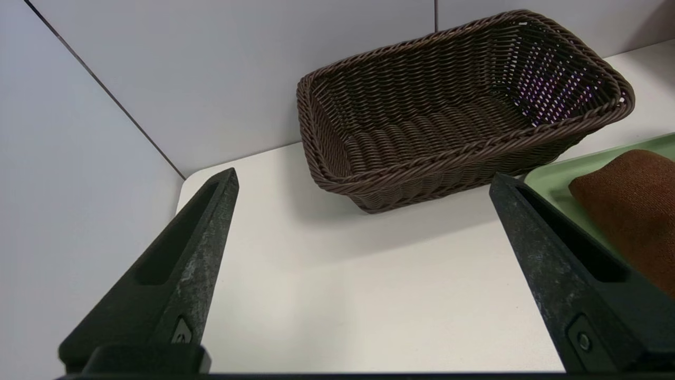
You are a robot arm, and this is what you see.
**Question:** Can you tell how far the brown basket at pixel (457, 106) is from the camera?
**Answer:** 45.8 cm

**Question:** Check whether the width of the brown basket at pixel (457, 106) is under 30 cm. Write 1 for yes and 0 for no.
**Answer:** 1

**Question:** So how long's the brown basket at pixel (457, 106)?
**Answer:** 29.6 cm

